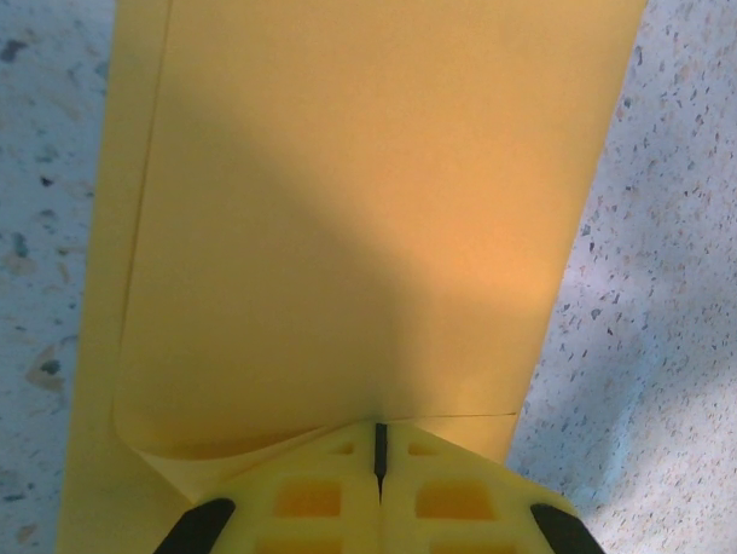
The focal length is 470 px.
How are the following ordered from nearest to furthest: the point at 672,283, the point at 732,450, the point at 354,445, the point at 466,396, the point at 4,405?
1. the point at 4,405
2. the point at 354,445
3. the point at 466,396
4. the point at 672,283
5. the point at 732,450

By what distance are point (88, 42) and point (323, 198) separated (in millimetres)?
35

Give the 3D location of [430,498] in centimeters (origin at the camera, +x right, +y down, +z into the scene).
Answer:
(0.9, 3.3, 6.9)

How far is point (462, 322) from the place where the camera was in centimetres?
9.9

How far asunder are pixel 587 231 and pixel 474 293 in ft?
0.130

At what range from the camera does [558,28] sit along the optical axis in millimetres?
91

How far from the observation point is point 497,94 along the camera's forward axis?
0.286 feet

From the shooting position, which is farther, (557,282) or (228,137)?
(557,282)

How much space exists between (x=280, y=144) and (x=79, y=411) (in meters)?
0.046

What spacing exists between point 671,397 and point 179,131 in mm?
190

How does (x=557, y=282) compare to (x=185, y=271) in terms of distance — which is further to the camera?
(x=557, y=282)

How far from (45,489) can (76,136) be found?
4.7cm

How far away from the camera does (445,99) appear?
0.081m

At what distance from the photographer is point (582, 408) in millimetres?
139

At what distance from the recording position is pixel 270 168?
6.8 centimetres

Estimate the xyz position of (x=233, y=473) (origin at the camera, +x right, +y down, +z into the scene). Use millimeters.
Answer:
(-22, 32, 78)

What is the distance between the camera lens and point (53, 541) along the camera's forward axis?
0.216 ft

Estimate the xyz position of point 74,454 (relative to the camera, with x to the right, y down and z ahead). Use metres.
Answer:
(-0.040, 0.024, 0.064)

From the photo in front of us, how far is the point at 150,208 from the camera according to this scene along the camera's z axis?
2.41 inches

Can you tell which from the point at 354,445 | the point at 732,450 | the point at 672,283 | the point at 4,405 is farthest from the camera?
the point at 732,450

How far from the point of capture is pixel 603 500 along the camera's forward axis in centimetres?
16.5

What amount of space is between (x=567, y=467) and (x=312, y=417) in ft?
0.323

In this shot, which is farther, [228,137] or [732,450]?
[732,450]
